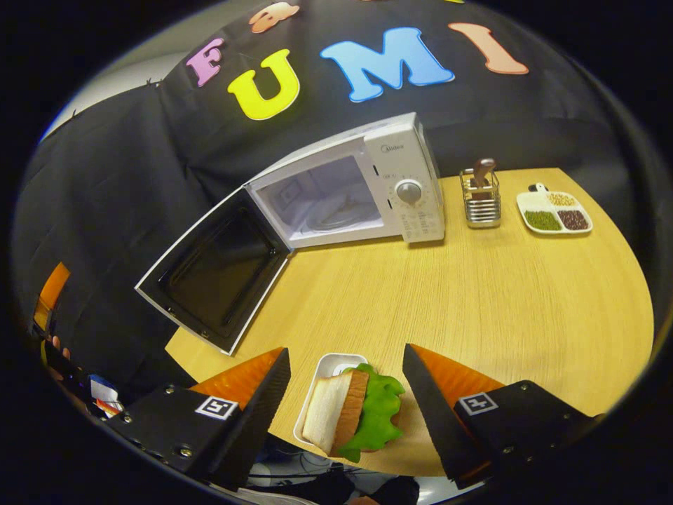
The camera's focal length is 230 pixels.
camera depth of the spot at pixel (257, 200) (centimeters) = 51.2
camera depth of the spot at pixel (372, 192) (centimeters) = 39.9
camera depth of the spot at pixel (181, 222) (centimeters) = 114.2
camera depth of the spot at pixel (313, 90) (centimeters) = 55.3
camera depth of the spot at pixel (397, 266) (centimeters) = 40.2
